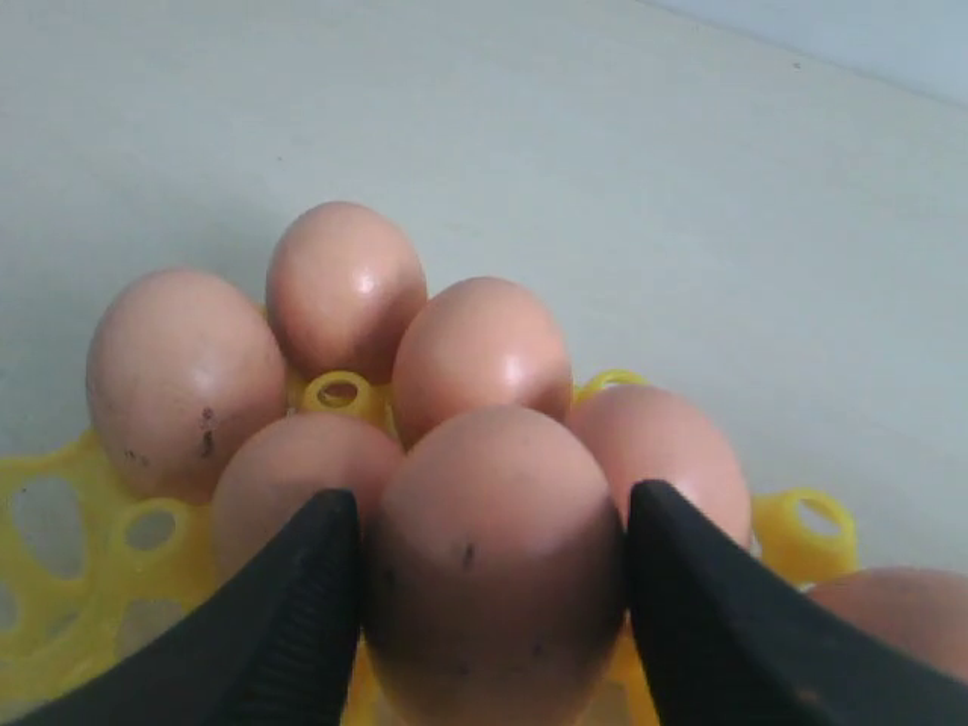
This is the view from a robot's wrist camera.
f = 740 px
Are the gripper fingertips closer than 10 millimeters to the faintly speckled brown egg at (x=493, y=598)?
nope

